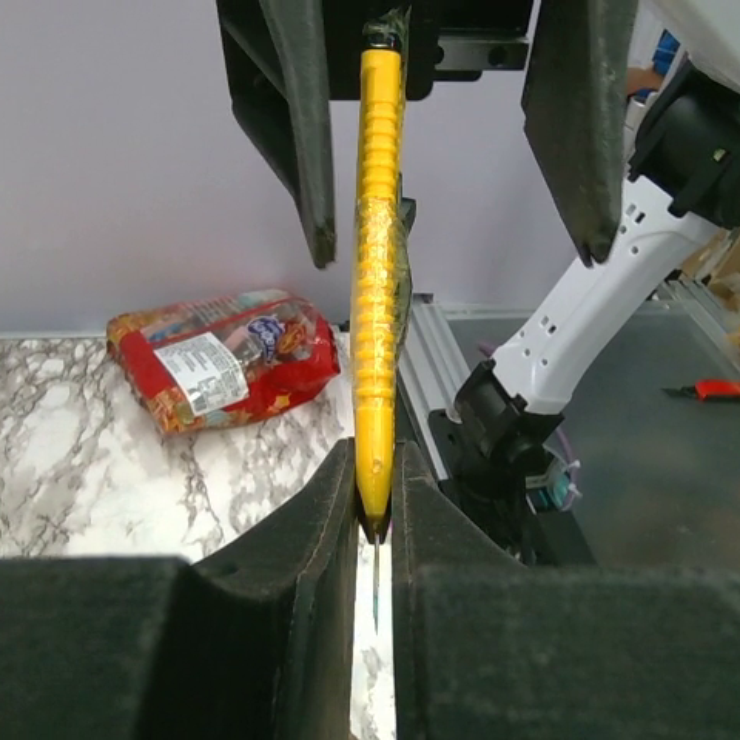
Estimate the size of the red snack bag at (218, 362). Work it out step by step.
True span ≈ 20.6 cm
Edges: (128, 376), (335, 345)
Span in the image = √((335 - 128)² + (376 - 345)²) = 209 px
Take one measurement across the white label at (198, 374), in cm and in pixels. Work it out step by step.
True span ≈ 6.1 cm
Edges: (179, 387), (230, 353)
Span in the image = √((230 - 179)² + (387 - 353)²) = 61 px
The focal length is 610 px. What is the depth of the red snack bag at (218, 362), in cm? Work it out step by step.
Distance from the camera = focal length × true span / span in the image = 610 × 20.6 / 209 = 60.1 cm
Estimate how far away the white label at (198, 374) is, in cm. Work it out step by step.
Distance from the camera = focal length × true span / span in the image = 610 × 6.1 / 61 = 61.0 cm
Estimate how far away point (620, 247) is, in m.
0.437
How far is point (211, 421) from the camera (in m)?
0.574
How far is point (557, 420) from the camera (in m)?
0.529
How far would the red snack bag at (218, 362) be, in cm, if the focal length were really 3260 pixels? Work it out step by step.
Distance from the camera = focal length × true span / span in the image = 3260 × 20.6 / 209 = 321.3 cm
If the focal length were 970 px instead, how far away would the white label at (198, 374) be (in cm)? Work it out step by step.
Distance from the camera = focal length × true span / span in the image = 970 × 6.1 / 61 = 97.0 cm
